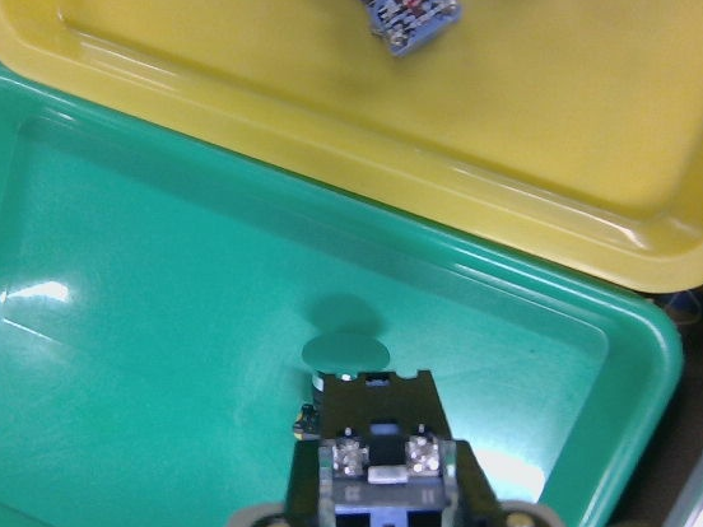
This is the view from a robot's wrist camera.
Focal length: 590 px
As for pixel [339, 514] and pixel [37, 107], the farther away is pixel [37, 107].
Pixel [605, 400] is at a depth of 26.0 cm.
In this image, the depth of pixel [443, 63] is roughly 25.2 cm.
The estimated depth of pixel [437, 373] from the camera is 27.6 cm.
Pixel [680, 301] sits 25.8 cm from the camera.
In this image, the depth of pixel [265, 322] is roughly 28.1 cm.
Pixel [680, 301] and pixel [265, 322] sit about 18.4 cm from each other.
